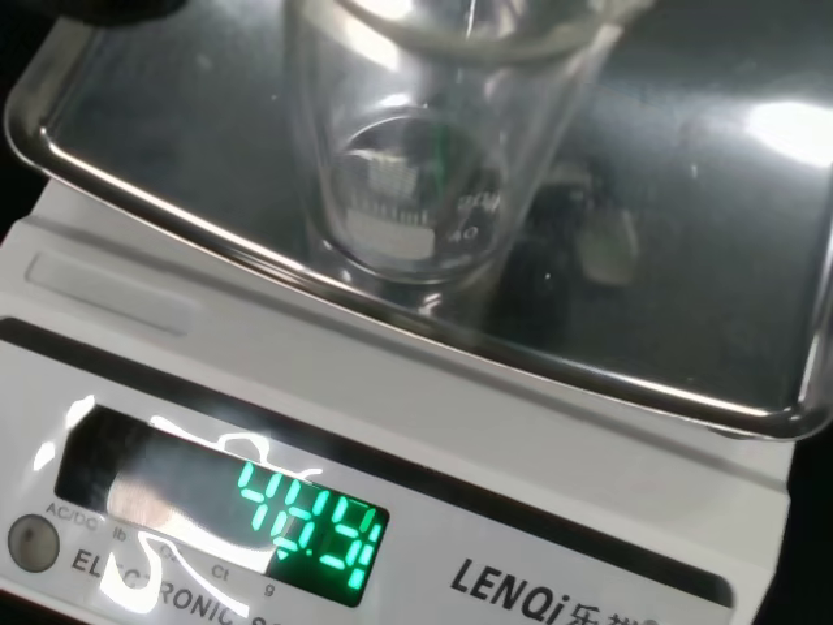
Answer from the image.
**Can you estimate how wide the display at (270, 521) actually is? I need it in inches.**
About 1.0 inches.

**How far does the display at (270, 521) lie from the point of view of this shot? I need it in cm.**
About 18.7 centimeters.

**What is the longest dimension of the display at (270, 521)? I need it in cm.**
About 7.7 centimeters.

